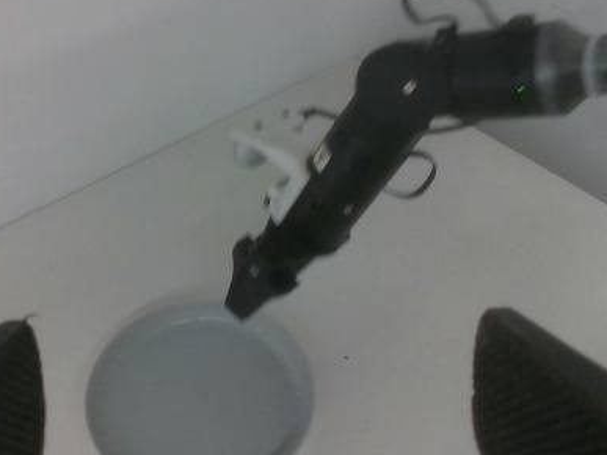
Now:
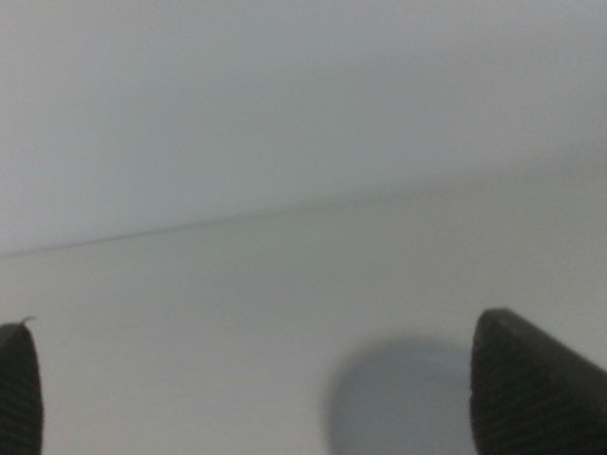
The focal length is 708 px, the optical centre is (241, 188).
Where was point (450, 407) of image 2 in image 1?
[214, 365]
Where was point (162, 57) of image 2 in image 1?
out of view
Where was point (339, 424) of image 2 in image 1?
[117, 424]
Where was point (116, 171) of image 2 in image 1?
out of view
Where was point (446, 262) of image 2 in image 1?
[183, 229]
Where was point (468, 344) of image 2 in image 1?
[217, 300]
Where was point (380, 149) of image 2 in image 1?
[92, 140]
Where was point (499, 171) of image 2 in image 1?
[212, 125]
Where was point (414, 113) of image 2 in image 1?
[113, 97]
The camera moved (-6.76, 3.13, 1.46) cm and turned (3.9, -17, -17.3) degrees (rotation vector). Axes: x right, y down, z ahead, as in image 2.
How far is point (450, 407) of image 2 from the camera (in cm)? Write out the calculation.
Match in image 1: (214, 365)
Lens distortion: small
With the camera's turn undone = (214, 365) rotated by (-3.9, 17, 17.3) degrees = (364, 437)
Disparity in x = 364 − 450 = -86 px
Pixels from centre = 364 − 241 = 123 px
Depth = (focal length × move right − pixels from centre × move ahead) / disparity = (708 × (-6.76) − 123 × 1.46) / (-86) = (-4786.08 − 179.58) / (-86) = -4965.66 / (-86) = 57.7 cm
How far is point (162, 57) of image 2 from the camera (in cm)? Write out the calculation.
Match in image 1: out of view, so can't triangulate
Estimated depth ≈ 61.9 cm
